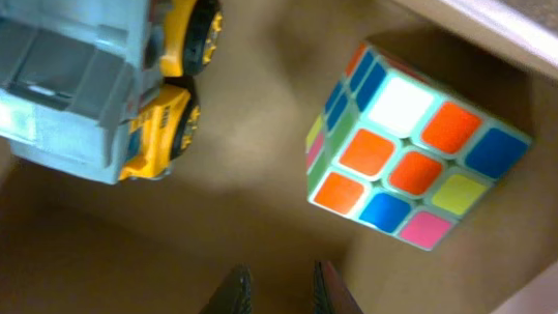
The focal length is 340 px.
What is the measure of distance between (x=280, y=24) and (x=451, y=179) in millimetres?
96

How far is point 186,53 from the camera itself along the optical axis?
127mm

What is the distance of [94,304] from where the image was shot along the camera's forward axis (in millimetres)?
171

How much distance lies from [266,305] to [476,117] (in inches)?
6.62

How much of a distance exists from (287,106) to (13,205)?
152mm

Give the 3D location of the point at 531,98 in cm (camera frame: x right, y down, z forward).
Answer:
(9.0, -2.1, 12.1)

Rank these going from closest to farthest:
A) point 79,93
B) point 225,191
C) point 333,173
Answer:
point 79,93 < point 333,173 < point 225,191

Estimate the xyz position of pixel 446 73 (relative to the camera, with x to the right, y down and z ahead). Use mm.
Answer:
(77, -39, 156)

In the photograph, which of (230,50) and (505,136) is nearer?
(505,136)

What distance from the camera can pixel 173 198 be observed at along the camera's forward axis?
0.199 metres

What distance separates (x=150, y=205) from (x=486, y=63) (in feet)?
0.629

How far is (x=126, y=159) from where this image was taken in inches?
4.75

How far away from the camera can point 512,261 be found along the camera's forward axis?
0.102m

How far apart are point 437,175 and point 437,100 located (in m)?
0.028

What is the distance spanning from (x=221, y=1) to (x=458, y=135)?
0.364 ft

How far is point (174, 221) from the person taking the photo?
0.206 meters

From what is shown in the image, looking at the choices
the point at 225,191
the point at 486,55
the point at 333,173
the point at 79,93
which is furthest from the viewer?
the point at 225,191

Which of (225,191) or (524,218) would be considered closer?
(524,218)

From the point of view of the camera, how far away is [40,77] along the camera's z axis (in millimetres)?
95

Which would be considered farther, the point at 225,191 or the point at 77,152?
the point at 225,191

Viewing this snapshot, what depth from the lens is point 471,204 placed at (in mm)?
123

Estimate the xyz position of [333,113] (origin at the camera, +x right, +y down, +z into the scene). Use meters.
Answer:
(0.023, -0.018, 0.141)

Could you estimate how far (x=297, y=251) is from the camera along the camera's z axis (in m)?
0.212
